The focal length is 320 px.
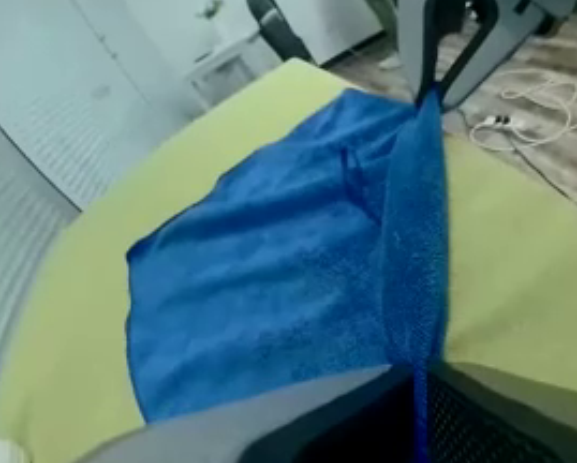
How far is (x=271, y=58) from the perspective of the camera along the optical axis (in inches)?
92.14

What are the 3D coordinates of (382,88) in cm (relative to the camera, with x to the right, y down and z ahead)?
(62.2, -102.0, 210.2)

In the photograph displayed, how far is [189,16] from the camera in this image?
2362 millimetres

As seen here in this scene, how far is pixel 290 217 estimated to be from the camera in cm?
22.1

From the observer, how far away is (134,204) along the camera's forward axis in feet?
1.508

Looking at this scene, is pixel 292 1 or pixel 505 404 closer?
pixel 505 404

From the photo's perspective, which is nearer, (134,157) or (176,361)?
(176,361)

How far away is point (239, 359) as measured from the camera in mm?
172

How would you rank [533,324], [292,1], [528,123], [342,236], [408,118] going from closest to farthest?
1. [533,324]
2. [342,236]
3. [408,118]
4. [528,123]
5. [292,1]

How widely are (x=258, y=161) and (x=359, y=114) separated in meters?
0.100

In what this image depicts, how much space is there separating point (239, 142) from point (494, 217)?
31.4 cm

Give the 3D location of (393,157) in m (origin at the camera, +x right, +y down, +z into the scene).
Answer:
(0.063, -0.046, 0.189)

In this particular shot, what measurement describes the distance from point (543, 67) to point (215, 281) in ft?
6.569

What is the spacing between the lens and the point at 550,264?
9.8 cm

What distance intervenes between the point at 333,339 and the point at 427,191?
0.086 metres

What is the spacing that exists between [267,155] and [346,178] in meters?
0.111

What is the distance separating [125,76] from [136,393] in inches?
70.03

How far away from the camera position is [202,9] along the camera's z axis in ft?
7.550

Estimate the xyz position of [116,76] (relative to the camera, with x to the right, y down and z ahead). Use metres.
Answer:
(-0.847, -0.692, 1.469)

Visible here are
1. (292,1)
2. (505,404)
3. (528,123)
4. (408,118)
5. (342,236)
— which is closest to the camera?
(505,404)

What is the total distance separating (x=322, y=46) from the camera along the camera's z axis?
2.688 metres

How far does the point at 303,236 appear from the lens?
0.198m

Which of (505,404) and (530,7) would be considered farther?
(530,7)
